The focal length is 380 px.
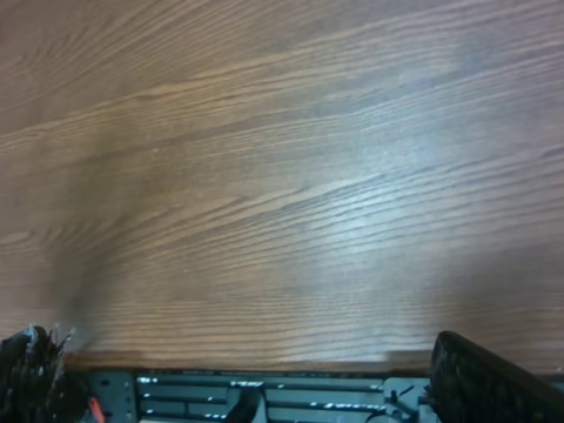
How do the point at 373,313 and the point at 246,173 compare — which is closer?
the point at 373,313

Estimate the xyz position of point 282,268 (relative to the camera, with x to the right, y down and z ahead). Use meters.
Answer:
(0.000, 0.065, 0.439)

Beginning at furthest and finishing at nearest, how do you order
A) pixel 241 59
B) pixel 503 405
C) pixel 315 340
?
pixel 241 59, pixel 315 340, pixel 503 405

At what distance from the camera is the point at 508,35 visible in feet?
1.244

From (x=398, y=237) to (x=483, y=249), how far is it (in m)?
0.077

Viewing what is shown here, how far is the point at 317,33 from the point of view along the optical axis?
0.431 metres

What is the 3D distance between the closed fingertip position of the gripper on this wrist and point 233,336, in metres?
0.383

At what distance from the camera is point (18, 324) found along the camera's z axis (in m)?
0.560

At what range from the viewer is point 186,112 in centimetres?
47.9

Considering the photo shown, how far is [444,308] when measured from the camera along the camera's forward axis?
392mm

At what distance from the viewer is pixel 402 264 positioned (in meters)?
0.403

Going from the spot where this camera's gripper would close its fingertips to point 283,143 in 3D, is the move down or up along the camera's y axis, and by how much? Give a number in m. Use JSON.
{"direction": "up", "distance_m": 0.112}

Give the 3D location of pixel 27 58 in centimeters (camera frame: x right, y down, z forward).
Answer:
(-40.2, -24.3, 56.4)

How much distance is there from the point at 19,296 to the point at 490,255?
641 mm

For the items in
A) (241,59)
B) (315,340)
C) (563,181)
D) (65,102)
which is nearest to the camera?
(563,181)

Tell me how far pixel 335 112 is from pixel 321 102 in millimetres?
20

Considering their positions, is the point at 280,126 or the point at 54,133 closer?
the point at 280,126

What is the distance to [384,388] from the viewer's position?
0.387 m

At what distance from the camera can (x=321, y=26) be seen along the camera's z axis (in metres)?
0.431

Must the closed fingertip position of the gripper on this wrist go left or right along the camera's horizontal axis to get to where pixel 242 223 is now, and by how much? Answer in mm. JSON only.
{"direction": "left", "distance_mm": 39}

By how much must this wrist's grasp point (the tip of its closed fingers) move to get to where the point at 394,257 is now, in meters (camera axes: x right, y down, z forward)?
(0.123, 0.014, 0.311)

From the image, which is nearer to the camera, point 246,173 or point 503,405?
point 503,405

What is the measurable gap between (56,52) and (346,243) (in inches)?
20.08

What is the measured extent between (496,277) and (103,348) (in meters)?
0.488

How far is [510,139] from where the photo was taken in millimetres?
377

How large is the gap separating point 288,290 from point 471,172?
22.5cm

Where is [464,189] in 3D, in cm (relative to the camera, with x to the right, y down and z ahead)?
(17.7, -2.1, 38.8)
